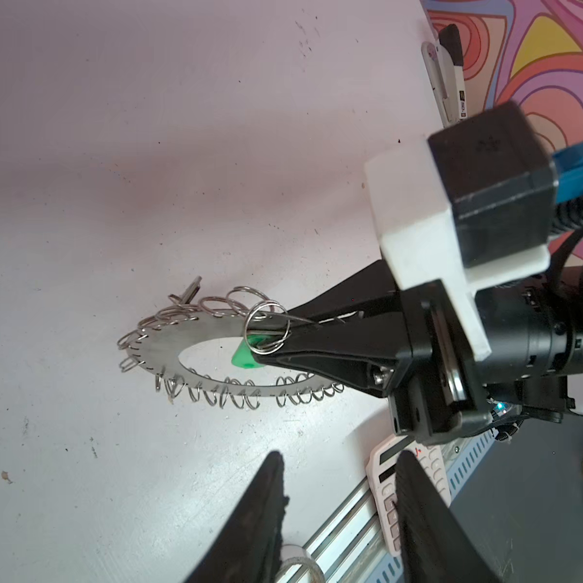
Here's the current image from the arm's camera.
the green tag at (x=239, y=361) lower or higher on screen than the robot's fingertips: higher
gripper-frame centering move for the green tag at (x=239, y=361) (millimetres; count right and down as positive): [-59, 35]
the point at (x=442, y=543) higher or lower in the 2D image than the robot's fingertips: lower
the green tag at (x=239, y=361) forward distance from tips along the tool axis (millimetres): 91
